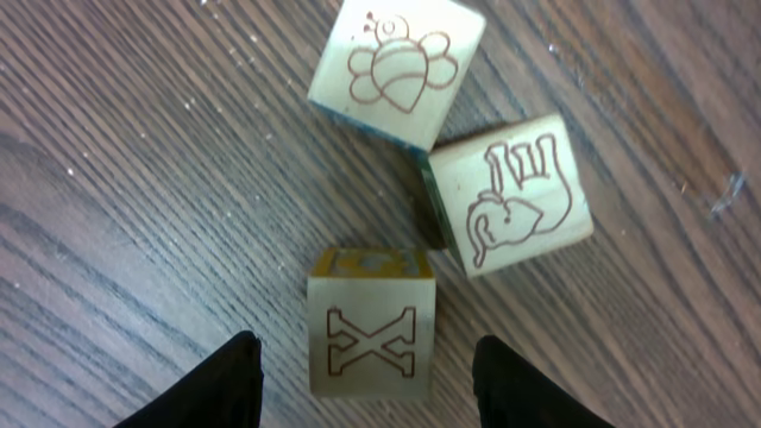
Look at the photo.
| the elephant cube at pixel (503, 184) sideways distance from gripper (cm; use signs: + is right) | +3 |
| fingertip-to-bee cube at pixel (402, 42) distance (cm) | 7 |
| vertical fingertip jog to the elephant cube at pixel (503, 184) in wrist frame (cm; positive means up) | +4 |
